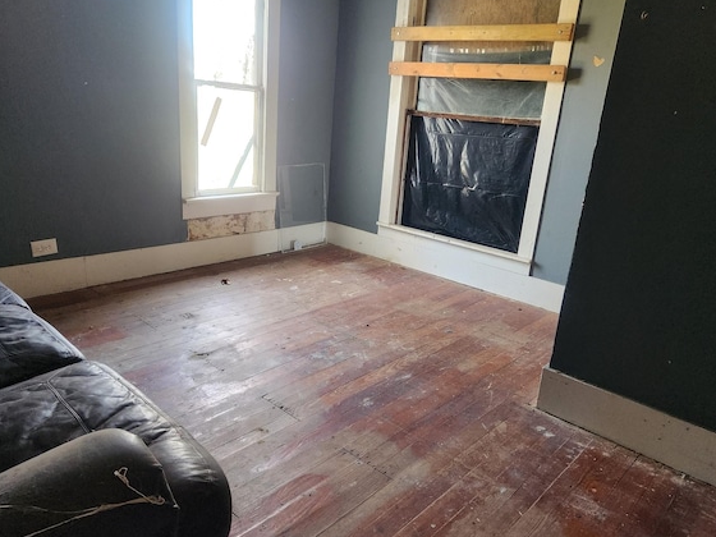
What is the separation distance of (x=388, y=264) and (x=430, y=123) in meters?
1.18

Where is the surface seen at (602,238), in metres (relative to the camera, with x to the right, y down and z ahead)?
(0.96, -0.12, 2.00)

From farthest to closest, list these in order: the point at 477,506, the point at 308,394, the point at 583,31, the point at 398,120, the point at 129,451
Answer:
the point at 398,120
the point at 583,31
the point at 308,394
the point at 477,506
the point at 129,451

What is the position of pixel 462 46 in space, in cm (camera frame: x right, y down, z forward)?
(75, -159, 368)

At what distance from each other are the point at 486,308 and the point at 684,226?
68.8 inches

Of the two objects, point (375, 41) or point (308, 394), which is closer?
point (308, 394)

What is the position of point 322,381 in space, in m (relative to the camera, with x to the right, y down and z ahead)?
(-0.17, 0.54, 2.41)

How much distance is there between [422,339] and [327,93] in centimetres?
256

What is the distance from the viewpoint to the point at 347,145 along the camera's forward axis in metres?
4.54

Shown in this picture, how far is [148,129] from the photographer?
341 cm

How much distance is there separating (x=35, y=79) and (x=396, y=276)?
8.74ft

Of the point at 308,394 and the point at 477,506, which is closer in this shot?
the point at 477,506

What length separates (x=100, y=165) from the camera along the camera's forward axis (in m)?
3.25

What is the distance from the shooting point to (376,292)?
3.65m

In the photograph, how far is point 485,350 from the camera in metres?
2.84

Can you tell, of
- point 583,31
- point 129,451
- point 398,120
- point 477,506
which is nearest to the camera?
point 129,451

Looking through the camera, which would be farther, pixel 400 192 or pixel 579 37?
pixel 400 192

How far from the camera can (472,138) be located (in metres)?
3.73

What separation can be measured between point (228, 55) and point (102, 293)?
1.92 m

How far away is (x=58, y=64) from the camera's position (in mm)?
2946

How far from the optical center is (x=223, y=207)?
394cm

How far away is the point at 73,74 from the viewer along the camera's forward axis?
3.01 meters

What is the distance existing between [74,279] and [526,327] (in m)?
2.90
